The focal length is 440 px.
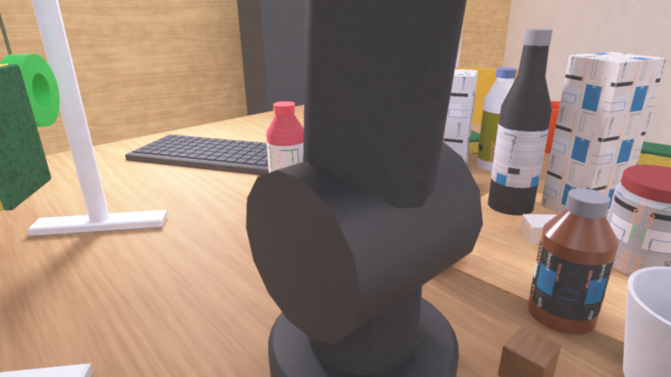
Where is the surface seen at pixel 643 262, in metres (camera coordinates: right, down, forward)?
(0.305, 0.074, 0.440)

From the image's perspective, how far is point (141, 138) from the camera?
940 mm

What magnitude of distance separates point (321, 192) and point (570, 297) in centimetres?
25.9

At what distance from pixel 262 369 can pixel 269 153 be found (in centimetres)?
35.0

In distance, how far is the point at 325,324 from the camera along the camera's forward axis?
0.262m

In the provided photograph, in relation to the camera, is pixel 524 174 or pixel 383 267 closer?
pixel 383 267

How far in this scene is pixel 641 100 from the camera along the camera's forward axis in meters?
0.514

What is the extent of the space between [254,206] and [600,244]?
27.2 centimetres

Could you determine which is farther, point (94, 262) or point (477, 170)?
point (477, 170)

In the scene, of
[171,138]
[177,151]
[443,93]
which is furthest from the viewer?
[171,138]

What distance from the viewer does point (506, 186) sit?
0.579 m

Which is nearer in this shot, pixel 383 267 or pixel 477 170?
pixel 383 267

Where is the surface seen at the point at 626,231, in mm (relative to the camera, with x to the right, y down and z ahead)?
(291, 43, 444)

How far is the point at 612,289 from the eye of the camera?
441 millimetres

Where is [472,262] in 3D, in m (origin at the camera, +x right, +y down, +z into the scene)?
(0.150, 0.082, 0.486)

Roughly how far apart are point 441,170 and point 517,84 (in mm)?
324

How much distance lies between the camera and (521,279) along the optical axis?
0.457 metres

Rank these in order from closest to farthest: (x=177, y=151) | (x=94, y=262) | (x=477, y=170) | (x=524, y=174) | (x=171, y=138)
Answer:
1. (x=94, y=262)
2. (x=524, y=174)
3. (x=477, y=170)
4. (x=177, y=151)
5. (x=171, y=138)

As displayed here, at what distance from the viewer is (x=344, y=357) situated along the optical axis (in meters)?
0.300

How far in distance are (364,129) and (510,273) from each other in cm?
31.6

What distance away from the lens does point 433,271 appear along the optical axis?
28.2 centimetres

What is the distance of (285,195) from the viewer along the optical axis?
255 millimetres
